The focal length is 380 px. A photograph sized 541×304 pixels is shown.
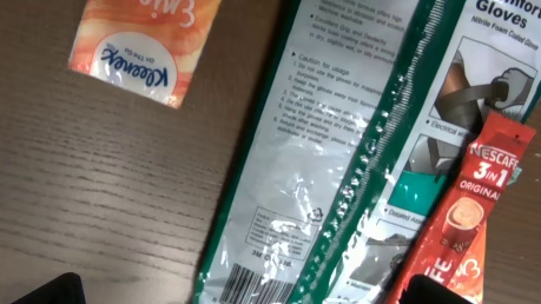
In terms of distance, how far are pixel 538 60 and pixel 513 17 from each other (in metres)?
0.027

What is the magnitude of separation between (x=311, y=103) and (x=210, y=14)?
0.204 feet

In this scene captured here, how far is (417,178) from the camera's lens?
0.649ft

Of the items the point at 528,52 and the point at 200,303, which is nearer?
the point at 528,52

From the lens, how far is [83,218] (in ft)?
0.662

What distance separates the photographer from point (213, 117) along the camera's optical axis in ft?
0.670

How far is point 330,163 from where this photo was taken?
0.195 m

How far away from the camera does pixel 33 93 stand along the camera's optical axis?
179 millimetres

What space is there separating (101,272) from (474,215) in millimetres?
206

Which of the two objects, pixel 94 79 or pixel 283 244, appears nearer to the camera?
pixel 94 79

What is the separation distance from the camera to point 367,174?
19.7cm

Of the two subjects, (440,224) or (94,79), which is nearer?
(94,79)

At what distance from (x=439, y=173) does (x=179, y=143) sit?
134 mm

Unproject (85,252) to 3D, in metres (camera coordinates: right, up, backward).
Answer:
(-0.105, -0.057, -0.207)

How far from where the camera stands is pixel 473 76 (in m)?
0.189

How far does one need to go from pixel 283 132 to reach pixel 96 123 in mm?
96

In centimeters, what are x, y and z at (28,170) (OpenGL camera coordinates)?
(-12.6, -0.9, -18.8)

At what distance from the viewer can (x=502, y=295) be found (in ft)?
0.957

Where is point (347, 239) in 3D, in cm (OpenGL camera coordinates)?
(4.0, -4.7, -20.6)

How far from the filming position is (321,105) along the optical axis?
18.7cm

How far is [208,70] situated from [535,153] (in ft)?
0.715
